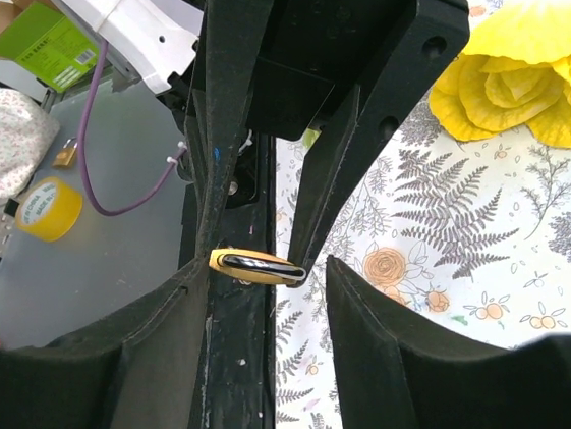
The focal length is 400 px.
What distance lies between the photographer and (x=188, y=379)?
0.110m

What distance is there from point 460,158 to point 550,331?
7.03 inches

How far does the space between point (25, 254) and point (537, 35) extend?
2.419 feet

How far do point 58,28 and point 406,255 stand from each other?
747 mm

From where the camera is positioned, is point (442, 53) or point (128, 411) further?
point (442, 53)

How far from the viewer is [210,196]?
0.515 ft

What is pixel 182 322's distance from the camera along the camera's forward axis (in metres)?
0.101

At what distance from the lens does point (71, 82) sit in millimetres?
831

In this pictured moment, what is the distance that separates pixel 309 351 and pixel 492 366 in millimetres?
350

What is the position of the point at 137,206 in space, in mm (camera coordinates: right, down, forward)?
(-217, -12, 578)

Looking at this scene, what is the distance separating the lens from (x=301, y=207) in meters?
0.188

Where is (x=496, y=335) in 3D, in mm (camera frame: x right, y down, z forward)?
(168, 97, 323)

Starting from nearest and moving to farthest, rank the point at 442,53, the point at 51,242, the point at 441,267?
the point at 442,53, the point at 441,267, the point at 51,242

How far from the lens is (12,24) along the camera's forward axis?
0.660 m

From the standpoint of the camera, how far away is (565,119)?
37.1 cm

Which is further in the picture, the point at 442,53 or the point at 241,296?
the point at 241,296

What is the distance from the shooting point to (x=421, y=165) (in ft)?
1.389

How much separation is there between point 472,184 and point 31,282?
0.623 m

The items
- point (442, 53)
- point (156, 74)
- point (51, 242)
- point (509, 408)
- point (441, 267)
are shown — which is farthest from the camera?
point (51, 242)

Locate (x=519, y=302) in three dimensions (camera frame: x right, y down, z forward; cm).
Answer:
(18.9, 7.1, 32.8)

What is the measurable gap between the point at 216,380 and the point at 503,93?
0.394 meters

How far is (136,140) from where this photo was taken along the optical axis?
2.177 ft
